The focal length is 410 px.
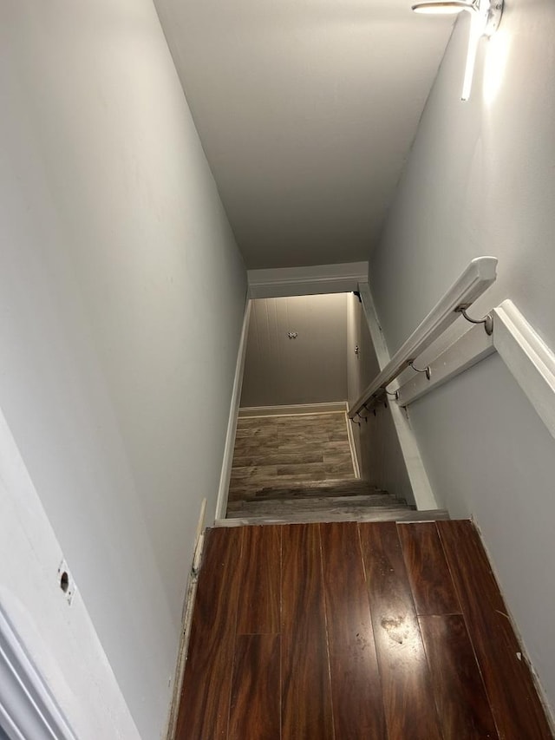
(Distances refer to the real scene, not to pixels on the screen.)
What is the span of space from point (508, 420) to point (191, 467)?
40.9 inches

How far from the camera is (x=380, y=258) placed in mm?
3045

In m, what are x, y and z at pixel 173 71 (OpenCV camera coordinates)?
(-0.38, -1.08, 1.48)

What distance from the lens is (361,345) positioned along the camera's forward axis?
4.04 m

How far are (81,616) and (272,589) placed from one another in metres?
0.89

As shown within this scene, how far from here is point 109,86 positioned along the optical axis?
3.13ft

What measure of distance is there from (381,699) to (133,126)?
66.9 inches

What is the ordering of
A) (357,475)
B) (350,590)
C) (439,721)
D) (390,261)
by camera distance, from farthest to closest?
(357,475) → (390,261) → (350,590) → (439,721)

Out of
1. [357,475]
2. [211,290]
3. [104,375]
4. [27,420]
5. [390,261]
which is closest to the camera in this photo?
[27,420]

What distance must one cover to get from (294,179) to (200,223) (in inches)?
27.1

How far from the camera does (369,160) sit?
2.14m

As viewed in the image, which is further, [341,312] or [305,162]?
[341,312]

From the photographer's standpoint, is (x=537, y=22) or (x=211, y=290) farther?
(x=211, y=290)

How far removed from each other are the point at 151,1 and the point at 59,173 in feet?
3.11

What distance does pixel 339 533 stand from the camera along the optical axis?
1564mm

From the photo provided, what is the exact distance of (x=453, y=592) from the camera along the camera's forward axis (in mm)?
1356

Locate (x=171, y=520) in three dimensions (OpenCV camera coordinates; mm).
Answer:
(-313, 443, 1209)

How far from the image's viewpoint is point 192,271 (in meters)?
1.67

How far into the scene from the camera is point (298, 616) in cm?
131

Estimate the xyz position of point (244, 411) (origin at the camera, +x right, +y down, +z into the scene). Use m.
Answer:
(-0.48, 0.60, 5.93)

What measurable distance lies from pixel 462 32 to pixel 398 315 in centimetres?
144

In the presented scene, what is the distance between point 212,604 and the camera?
136 centimetres

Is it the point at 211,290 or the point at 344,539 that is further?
the point at 211,290
